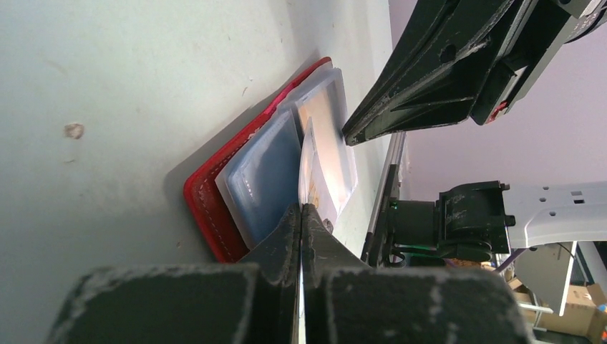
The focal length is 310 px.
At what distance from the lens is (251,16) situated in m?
0.14

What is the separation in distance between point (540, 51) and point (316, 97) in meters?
0.12

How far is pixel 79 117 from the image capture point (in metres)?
0.07

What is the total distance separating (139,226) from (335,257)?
57 millimetres

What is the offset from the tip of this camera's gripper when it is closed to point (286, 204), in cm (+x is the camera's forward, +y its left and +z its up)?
(-0.1, 0.7, 0.3)

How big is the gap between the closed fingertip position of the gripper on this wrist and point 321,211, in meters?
0.04

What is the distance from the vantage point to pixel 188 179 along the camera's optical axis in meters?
0.10

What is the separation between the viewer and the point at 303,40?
0.19 m

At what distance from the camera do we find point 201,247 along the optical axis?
0.367ft

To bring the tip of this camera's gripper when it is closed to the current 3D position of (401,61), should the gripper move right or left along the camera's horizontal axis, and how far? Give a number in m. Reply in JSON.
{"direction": "right", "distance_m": 0.056}

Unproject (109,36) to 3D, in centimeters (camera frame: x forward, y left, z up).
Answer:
(8.0, 5.2, 3.6)

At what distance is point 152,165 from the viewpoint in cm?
9.2

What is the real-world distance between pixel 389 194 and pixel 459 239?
4.29 inches

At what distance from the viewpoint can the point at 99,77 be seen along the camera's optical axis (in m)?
0.08

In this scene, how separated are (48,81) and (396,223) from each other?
15.73 inches

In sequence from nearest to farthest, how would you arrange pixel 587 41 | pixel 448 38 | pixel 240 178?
1. pixel 240 178
2. pixel 448 38
3. pixel 587 41

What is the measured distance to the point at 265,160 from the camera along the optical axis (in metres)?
0.13

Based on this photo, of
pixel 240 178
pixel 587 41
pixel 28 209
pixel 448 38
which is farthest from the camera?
pixel 587 41

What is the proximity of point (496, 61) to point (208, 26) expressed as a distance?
14.4cm

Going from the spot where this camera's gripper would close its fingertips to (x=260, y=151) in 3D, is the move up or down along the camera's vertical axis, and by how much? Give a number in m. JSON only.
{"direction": "up", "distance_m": 0.027}

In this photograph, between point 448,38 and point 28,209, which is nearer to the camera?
point 28,209

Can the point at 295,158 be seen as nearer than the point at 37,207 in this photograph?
No

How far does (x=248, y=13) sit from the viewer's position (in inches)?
5.40

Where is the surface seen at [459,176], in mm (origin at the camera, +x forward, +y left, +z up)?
(715, -360, -8)

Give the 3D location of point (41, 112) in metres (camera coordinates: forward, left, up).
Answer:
(0.067, 0.058, 0.013)

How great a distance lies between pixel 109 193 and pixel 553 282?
45.51 inches

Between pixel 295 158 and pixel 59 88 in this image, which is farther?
pixel 295 158
